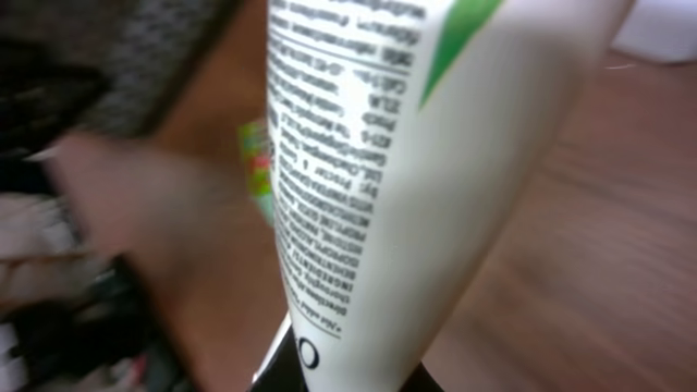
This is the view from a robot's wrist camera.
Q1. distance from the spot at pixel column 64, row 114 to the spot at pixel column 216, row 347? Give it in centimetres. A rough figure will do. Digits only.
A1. 33

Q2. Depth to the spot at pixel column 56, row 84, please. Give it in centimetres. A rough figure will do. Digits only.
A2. 26

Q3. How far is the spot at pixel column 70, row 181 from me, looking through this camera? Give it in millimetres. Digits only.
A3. 730

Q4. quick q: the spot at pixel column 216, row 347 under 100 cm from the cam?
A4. yes

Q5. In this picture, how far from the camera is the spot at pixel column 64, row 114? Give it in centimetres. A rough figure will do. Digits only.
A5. 27

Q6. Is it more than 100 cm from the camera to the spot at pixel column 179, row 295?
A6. no

